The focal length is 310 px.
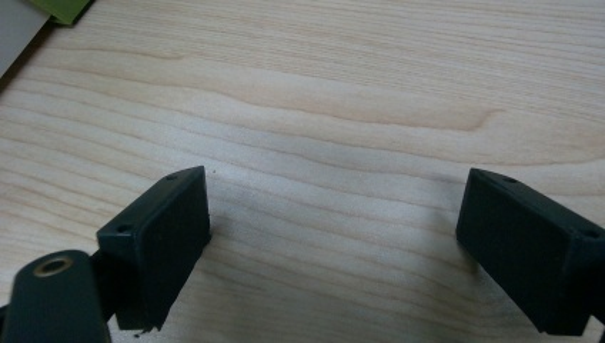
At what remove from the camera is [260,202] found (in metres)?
0.105

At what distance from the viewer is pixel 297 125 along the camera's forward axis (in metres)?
0.120

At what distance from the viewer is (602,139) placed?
0.380 ft

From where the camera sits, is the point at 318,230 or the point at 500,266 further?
the point at 318,230

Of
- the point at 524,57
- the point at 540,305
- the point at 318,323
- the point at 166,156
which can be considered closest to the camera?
the point at 540,305

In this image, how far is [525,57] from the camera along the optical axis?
0.446ft

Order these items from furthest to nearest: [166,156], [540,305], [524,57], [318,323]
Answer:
[524,57] > [166,156] > [318,323] > [540,305]

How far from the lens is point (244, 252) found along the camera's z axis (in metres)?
0.097

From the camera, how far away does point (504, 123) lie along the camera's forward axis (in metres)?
0.120

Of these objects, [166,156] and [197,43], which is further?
[197,43]

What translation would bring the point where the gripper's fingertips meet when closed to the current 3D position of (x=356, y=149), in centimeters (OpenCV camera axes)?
(1.1, -1.5, 0.2)

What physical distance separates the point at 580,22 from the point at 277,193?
16.5cm

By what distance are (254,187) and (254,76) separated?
5.2 cm

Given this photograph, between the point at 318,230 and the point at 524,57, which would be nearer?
the point at 318,230

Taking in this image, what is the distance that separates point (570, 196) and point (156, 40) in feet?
0.581

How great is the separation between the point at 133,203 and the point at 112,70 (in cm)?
9.7

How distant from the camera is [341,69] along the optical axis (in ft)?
0.437

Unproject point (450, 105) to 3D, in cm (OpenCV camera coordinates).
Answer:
(5.9, -2.6, 12.4)

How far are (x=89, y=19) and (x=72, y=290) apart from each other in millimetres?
153

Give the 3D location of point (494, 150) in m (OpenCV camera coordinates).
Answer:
(0.071, -0.008, 0.114)

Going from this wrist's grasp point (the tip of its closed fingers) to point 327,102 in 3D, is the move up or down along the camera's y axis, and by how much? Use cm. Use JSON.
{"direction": "up", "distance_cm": 3.4}

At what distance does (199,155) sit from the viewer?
4.49 inches

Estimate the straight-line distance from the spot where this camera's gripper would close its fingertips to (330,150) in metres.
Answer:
0.014

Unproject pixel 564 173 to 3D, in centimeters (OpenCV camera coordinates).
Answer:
(9.3, 0.1, 10.9)

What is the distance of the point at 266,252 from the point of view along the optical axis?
97 mm

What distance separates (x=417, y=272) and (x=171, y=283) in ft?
0.227

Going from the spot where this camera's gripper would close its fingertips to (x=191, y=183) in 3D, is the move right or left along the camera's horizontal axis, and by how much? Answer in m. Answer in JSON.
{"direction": "left", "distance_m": 0.037}
